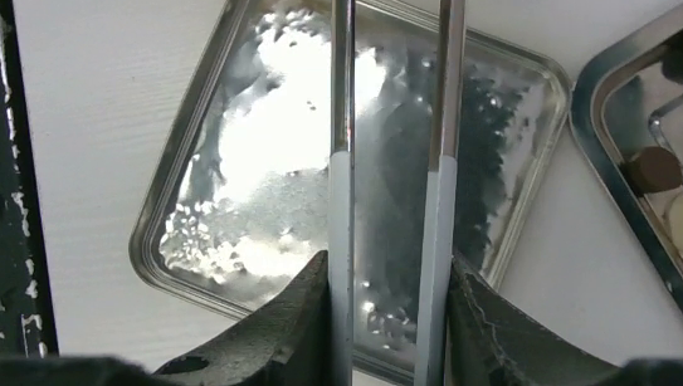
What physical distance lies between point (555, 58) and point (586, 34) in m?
0.022

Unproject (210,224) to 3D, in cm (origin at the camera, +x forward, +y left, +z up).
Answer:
(29.3, 6.8, -1.7)

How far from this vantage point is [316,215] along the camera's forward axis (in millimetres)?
287

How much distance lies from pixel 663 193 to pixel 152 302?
0.900ft

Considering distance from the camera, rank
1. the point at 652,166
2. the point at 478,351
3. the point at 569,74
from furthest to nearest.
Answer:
the point at 569,74 > the point at 652,166 > the point at 478,351

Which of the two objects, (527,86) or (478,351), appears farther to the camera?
(527,86)

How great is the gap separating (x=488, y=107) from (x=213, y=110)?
0.145 metres

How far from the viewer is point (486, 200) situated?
10.97 inches

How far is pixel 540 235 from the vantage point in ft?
0.912

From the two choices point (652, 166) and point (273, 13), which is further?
point (273, 13)

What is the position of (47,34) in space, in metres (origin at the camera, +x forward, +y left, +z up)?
(0.309, 0.157, 0.085)

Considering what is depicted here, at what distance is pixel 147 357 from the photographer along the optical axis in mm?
294

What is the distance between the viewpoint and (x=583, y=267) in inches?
10.85

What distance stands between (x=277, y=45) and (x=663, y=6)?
20.9 cm

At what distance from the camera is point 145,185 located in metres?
0.299

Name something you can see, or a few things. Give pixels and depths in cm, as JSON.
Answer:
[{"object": "lid", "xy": [279, 172], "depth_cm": 29.0}]

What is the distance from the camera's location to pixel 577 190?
0.277 m

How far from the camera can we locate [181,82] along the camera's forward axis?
0.984ft
